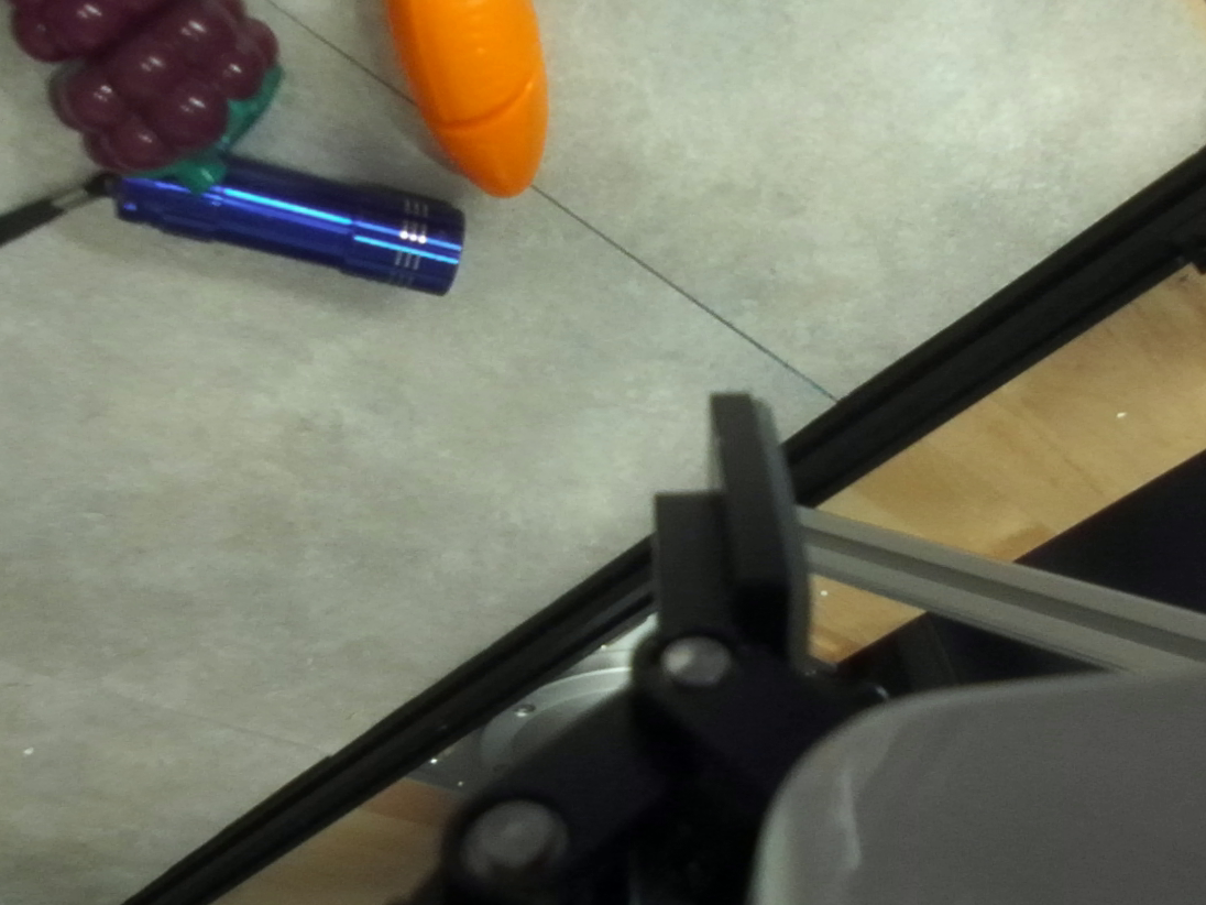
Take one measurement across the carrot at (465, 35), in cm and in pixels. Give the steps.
True size ≈ 3.3 cm
Edge pixels: (398, 55), (534, 15)
Size in the image = √((534 − 398)² + (55 − 15)²) = 142 px
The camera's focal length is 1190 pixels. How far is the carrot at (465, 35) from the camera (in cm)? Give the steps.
Distance = focal length × true size / size in the image = 1190 × 3.3 / 142 = 27.7 cm
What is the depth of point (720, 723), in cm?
9.9
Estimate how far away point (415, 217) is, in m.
0.322
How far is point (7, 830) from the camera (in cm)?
56.0
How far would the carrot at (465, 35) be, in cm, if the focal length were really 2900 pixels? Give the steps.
Distance = focal length × true size / size in the image = 2900 × 3.3 / 142 = 67.4 cm
